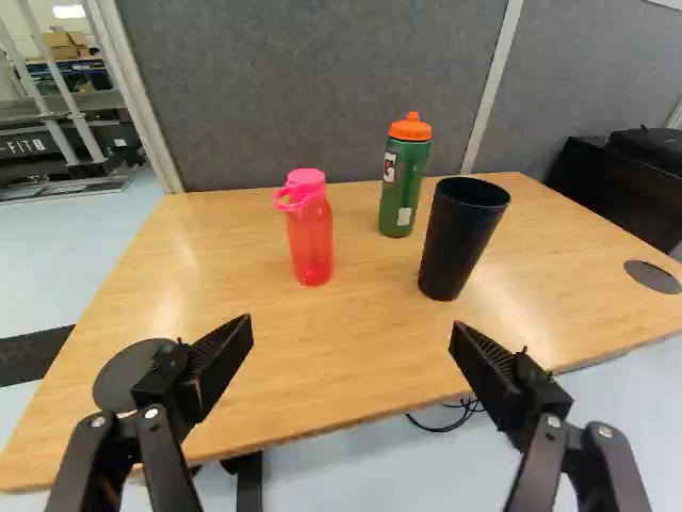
Which has the larger depth value, the pink bottle seen at x=308, y=238 or the green bottle seen at x=405, y=180?
Answer: green bottle
From this vantage point, how far off is the black tumbler in m? Leave out the unit.
Answer: 0.320
Can you estimate how wide the green bottle seen at x=405, y=180 actually is in m? Leave out the unit.
Answer: 0.070
wondering how long the green bottle seen at x=405, y=180 is
[m] Leave out the unit.
Answer: 0.219
